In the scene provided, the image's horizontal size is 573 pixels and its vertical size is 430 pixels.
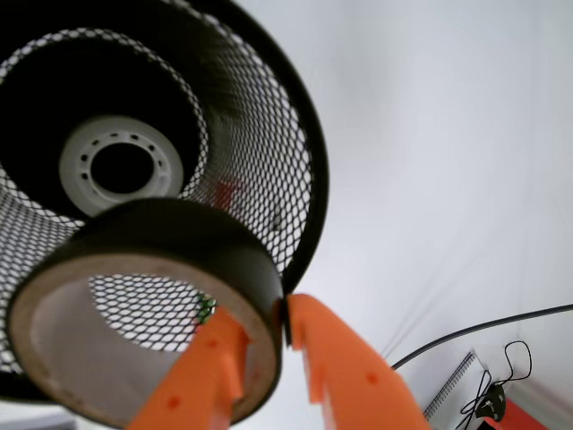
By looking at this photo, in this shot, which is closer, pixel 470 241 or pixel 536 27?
pixel 536 27

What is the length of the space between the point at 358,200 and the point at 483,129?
0.545 ft

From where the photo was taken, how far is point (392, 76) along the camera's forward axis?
0.723ft

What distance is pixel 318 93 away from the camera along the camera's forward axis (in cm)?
19.3

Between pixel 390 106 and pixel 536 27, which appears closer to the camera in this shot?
pixel 390 106

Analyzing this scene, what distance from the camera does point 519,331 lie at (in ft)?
2.27

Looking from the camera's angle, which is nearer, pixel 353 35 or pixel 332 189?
pixel 353 35

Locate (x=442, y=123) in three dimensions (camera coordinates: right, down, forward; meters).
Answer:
(0.129, -0.086, 0.271)

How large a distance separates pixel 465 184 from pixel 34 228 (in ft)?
1.17

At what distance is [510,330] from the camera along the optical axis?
2.154 ft

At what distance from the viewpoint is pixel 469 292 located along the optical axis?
0.44 meters

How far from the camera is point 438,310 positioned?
1.341ft

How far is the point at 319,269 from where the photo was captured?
0.832ft

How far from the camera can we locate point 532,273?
548 millimetres

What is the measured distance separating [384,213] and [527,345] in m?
0.70

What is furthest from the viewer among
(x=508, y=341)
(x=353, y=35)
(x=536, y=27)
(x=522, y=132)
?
(x=508, y=341)

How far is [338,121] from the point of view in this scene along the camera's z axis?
20.9cm

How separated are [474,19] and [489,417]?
0.92 meters

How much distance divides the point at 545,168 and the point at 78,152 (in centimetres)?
50.7

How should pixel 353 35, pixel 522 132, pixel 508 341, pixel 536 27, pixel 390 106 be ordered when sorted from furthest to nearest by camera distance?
pixel 508 341 → pixel 522 132 → pixel 536 27 → pixel 390 106 → pixel 353 35

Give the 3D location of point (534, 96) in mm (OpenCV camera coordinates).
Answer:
(266, -139, 340)

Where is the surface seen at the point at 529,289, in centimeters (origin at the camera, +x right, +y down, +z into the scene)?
(43.9, 13.1, 57.7)

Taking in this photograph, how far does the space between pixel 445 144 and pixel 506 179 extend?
151 mm
